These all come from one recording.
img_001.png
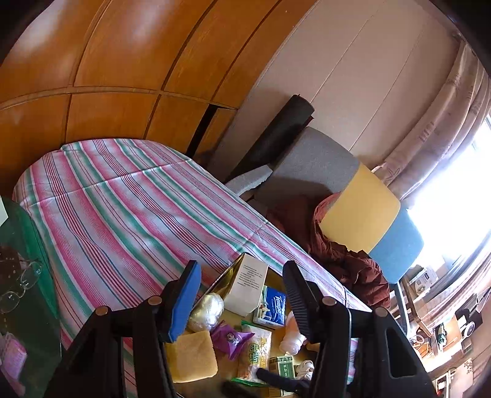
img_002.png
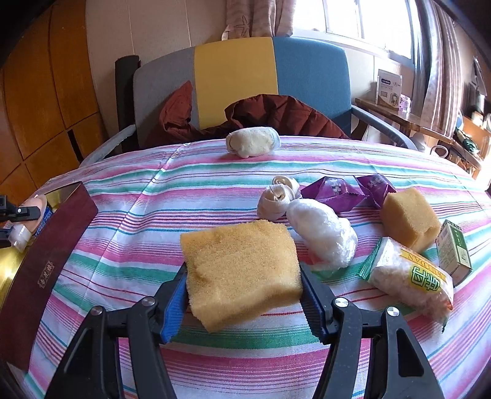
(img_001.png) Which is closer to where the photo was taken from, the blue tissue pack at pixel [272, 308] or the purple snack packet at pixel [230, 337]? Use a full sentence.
From the camera's viewpoint, the closer of the blue tissue pack at pixel [272, 308] and the purple snack packet at pixel [230, 337] is the purple snack packet.
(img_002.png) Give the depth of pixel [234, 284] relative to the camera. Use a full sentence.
Relative to the camera, pixel [234, 284] sits at a depth of 9.1 cm.
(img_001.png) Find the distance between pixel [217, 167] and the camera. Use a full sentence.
In camera coordinates, pixel [217, 167] has a depth of 144.6 cm.
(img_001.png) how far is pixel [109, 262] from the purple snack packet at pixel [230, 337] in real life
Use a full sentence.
Taking depth into account, the purple snack packet at pixel [230, 337] and pixel [109, 262] are 21.5 cm apart.
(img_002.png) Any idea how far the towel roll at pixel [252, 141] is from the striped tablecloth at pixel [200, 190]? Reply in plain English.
Straight-line distance, the towel roll at pixel [252, 141] to the striped tablecloth at pixel [200, 190]: 10.8 cm.
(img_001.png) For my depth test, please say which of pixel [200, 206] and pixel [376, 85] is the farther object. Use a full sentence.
Between pixel [200, 206] and pixel [376, 85], the more distant from the lens is pixel [376, 85].
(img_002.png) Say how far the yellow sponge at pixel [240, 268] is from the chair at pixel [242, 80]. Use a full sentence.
The estimated distance from the chair at pixel [242, 80] to the yellow sponge at pixel [240, 268] is 87.2 cm.
